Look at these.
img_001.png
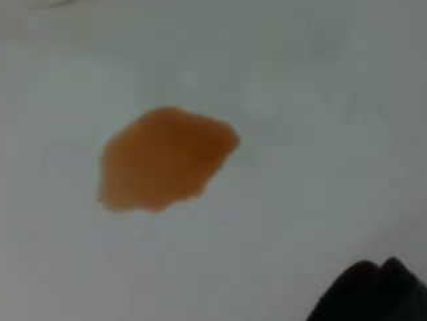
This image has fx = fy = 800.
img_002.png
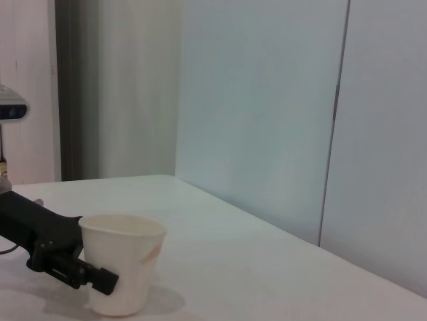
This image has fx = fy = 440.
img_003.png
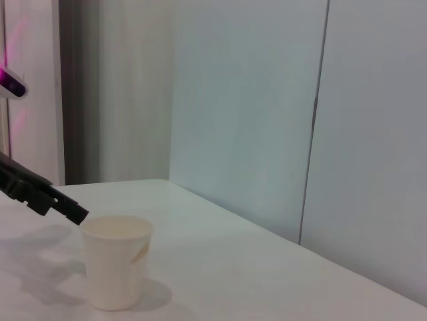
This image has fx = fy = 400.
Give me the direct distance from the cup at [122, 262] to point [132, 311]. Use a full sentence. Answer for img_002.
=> The distance from the cup at [122, 262] to point [132, 311] is 56 mm.
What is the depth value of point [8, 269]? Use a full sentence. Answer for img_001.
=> The camera sees point [8, 269] at a depth of 276 mm.
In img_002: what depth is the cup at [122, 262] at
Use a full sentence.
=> The distance from the camera to the cup at [122, 262] comes out to 399 mm.
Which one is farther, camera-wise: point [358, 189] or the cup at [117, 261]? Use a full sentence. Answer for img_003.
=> As for point [358, 189] and the cup at [117, 261], the farther away is point [358, 189].
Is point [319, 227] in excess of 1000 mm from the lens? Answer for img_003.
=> no
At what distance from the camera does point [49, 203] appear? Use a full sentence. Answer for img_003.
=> Point [49, 203] sits 417 mm from the camera.
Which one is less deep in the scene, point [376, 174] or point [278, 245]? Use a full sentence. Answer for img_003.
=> From the camera's viewpoint, the closer of point [376, 174] and point [278, 245] is point [376, 174].
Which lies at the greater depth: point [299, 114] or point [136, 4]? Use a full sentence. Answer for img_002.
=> Between point [299, 114] and point [136, 4], the more distant from the lens is point [136, 4].
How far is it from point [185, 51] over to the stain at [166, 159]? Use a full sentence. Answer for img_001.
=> The straight-line distance between point [185, 51] and the stain at [166, 159] is 50 mm.
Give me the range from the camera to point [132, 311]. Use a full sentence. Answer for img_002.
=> Point [132, 311] sits 420 mm from the camera.
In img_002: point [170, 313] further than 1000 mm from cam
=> no
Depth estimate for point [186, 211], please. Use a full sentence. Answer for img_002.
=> Measured from the camera, point [186, 211] is 712 mm away.
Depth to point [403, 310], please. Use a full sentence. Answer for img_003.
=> The distance between the lens and point [403, 310] is 444 mm.
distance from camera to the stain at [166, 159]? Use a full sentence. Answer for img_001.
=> The distance between the lens and the stain at [166, 159] is 281 mm.
